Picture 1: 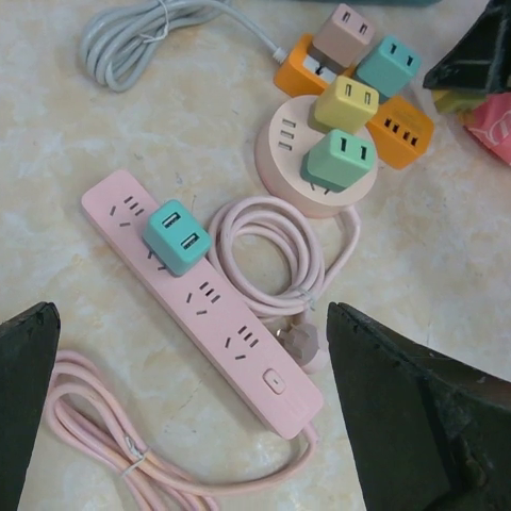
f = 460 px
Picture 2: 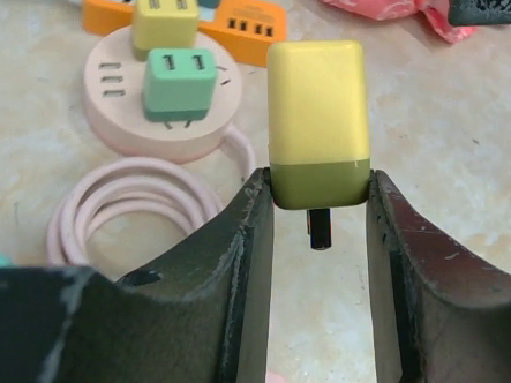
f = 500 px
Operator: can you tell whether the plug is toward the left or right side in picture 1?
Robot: left
